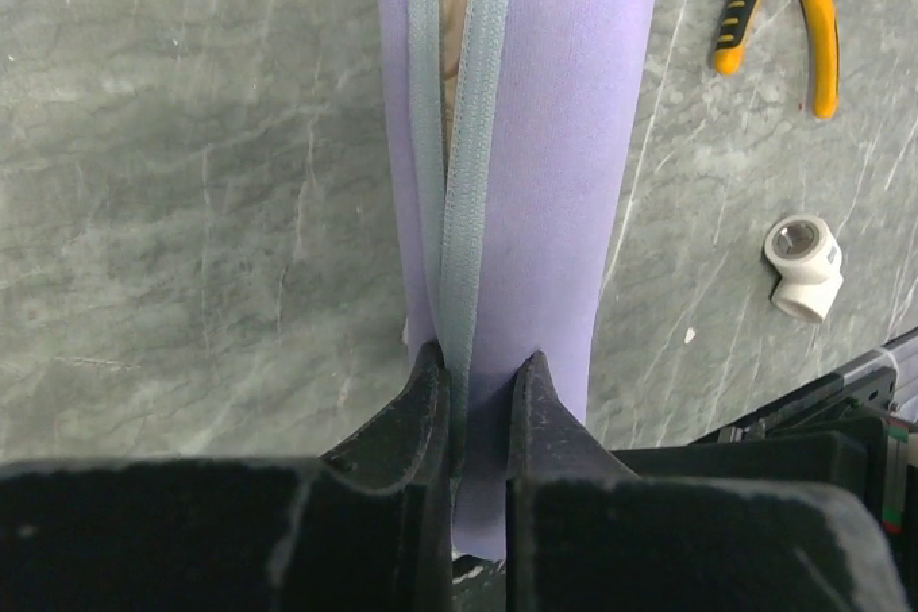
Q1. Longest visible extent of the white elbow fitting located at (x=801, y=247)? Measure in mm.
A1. I make the white elbow fitting located at (x=801, y=247) about 68 millimeters.

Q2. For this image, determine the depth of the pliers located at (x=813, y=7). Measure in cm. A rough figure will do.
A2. I'd say 33 centimeters.

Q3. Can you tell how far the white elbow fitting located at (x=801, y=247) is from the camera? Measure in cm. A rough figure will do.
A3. It's roughly 35 centimeters from the lens.

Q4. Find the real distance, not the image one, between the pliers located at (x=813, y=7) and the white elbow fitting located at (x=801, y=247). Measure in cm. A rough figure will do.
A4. Close to 14 centimeters.

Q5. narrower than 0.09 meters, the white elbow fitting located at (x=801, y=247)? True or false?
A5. true

